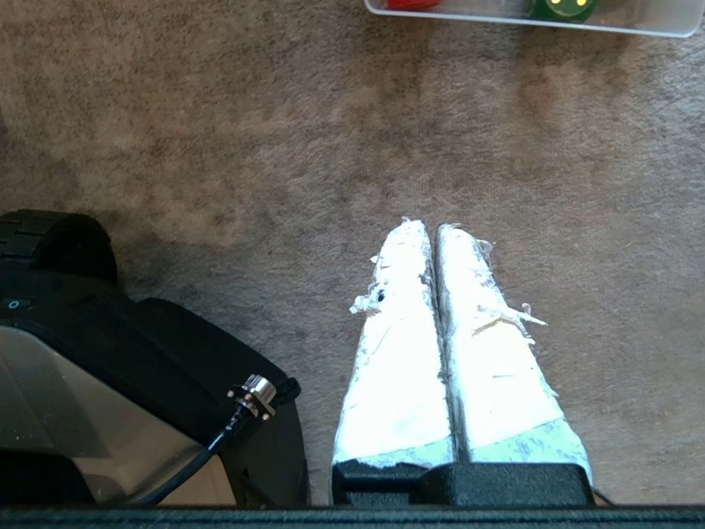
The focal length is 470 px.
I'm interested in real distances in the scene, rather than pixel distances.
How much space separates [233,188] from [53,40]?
0.686ft

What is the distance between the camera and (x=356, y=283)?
53.0 centimetres

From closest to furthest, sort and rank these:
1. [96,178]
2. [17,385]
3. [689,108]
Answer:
[17,385]
[689,108]
[96,178]

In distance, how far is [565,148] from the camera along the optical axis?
0.458 meters

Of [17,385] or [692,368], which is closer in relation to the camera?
[17,385]

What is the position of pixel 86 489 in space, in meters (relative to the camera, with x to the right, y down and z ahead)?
(-0.181, 0.154, 0.338)

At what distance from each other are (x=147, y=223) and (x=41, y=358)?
24.8 centimetres

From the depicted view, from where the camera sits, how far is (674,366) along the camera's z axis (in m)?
0.536

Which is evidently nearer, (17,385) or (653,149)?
(17,385)

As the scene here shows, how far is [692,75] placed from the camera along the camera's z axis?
0.426 meters

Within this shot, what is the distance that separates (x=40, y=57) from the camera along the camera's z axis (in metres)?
0.478

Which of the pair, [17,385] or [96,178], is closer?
[17,385]

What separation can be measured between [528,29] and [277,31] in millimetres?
231

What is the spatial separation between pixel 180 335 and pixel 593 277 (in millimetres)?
421

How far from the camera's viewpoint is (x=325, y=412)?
0.593 m

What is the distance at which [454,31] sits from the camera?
43.2 centimetres

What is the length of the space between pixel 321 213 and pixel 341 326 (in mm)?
134

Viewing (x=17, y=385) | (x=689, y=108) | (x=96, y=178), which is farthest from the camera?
(x=96, y=178)

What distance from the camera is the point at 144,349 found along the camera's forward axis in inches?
13.69

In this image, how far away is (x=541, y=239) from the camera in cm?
49.3

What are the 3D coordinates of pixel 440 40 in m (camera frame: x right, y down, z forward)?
(0.083, -0.207, 0.435)

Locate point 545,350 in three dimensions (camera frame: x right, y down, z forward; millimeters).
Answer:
(226, 102, 540)

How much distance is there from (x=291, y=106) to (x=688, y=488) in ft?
2.285
